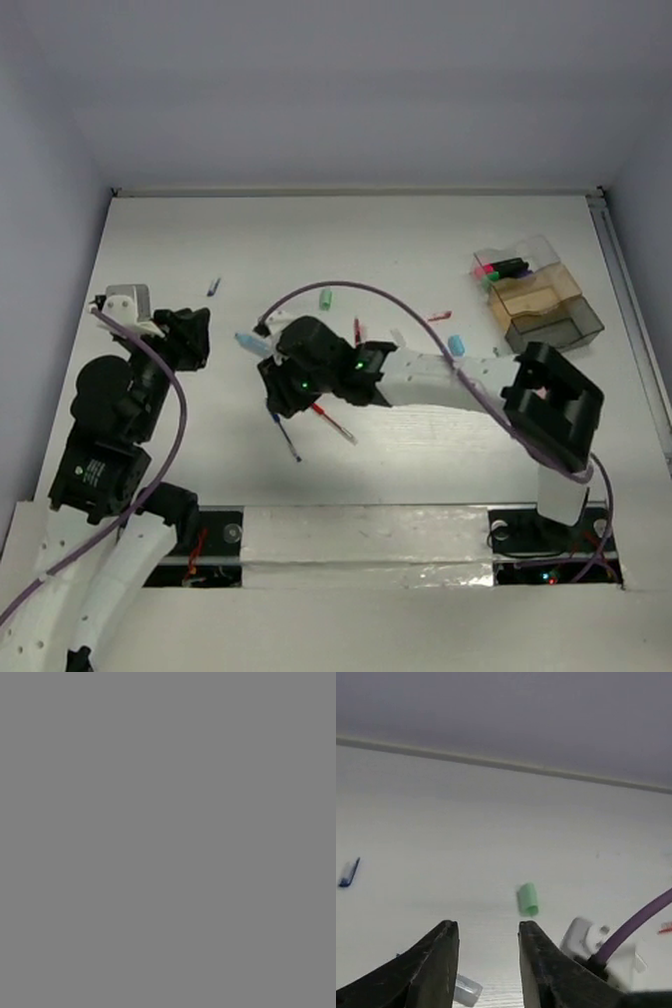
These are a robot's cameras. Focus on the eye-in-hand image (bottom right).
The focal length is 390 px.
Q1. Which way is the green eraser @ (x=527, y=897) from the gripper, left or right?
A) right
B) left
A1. A

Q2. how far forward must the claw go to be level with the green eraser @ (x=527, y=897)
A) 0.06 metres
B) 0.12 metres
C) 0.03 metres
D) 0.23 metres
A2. D

